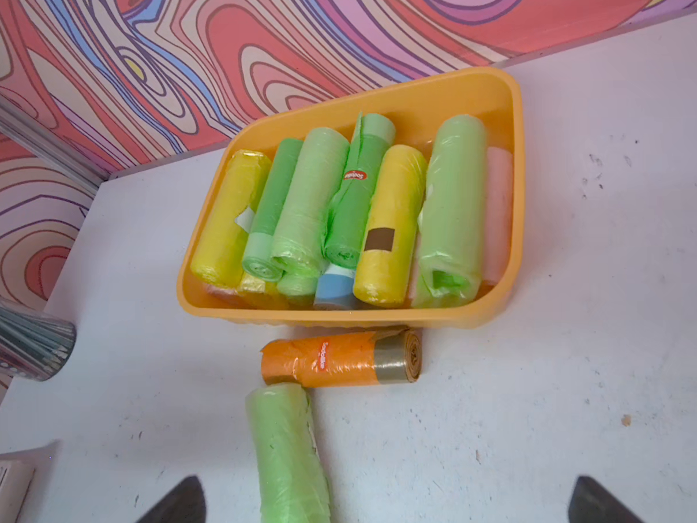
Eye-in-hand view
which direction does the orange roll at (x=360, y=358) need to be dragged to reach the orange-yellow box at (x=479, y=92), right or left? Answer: Right.
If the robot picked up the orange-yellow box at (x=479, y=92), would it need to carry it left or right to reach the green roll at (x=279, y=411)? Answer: Left.
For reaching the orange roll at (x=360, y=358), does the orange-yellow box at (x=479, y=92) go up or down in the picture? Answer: Down.
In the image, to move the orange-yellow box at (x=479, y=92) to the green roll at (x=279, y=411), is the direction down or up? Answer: Down.
